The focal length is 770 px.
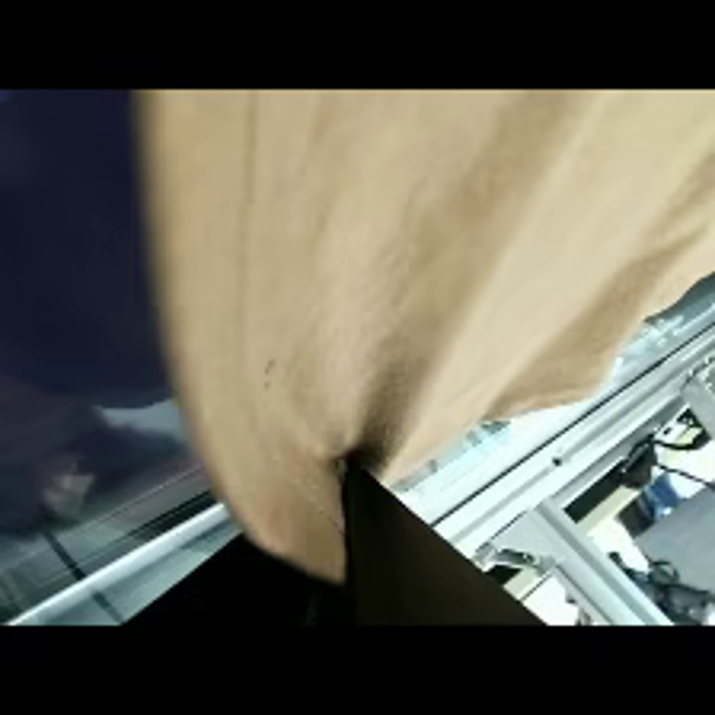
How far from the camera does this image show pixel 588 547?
1.327 ft

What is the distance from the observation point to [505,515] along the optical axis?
0.40 metres

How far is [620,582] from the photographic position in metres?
0.39

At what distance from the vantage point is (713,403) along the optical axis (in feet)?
1.62

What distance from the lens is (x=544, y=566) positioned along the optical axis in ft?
1.33

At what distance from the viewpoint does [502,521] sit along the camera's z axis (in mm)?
405

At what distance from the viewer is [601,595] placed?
39.1 cm

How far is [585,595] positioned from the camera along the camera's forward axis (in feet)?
1.30
